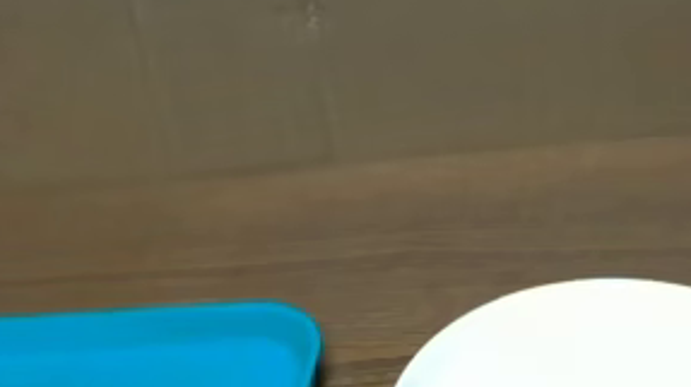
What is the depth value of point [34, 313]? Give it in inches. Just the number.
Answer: 20.4
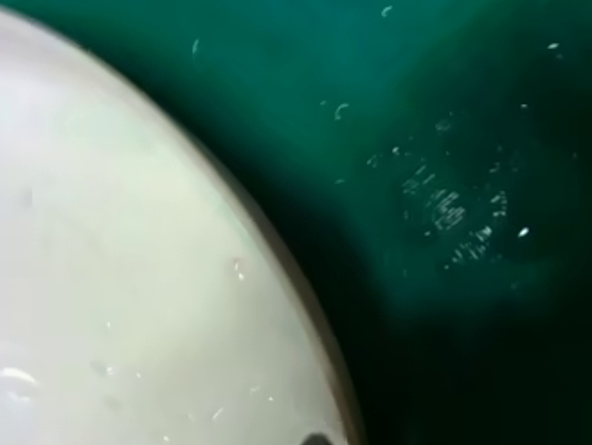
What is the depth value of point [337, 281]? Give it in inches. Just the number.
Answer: 4.1
